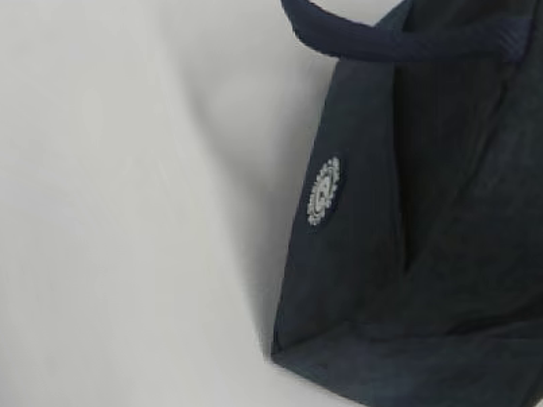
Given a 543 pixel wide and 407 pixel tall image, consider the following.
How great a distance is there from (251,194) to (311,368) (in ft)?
0.343

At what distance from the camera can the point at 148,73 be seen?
1.266 feet

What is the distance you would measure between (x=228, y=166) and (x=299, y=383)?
0.124 meters

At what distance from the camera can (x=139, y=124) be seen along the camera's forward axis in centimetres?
37.2

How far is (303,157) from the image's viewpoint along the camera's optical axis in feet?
1.263

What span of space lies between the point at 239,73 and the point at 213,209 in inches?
3.57

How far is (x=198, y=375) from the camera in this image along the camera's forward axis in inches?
12.75

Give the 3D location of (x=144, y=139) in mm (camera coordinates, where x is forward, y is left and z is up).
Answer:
(369, 71, 36)

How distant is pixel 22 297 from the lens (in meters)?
0.322

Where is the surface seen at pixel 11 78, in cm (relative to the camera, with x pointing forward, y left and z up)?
(36.8, 14.7, 7.0)

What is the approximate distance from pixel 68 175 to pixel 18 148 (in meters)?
0.031

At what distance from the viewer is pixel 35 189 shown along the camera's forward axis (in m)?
0.346

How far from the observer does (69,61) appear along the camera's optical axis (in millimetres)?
379

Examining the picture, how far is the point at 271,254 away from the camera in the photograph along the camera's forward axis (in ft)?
1.170
